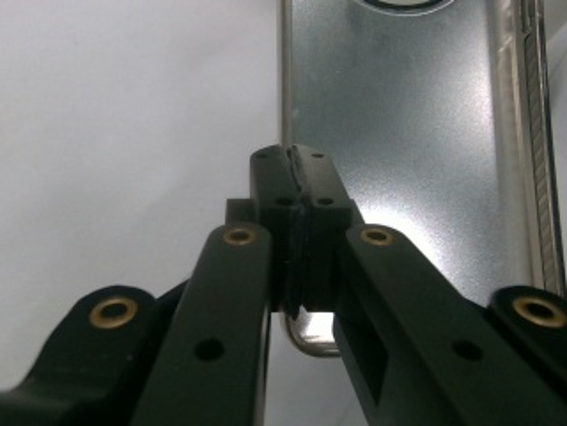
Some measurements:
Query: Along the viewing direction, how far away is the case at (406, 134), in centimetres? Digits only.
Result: 14.6
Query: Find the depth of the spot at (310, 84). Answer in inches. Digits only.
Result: 5.8
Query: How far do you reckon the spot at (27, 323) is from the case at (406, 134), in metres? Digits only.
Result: 0.174
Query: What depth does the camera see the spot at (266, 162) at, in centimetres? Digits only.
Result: 11.0
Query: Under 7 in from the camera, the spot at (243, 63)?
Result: no
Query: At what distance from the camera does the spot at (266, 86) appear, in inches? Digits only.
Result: 10.5
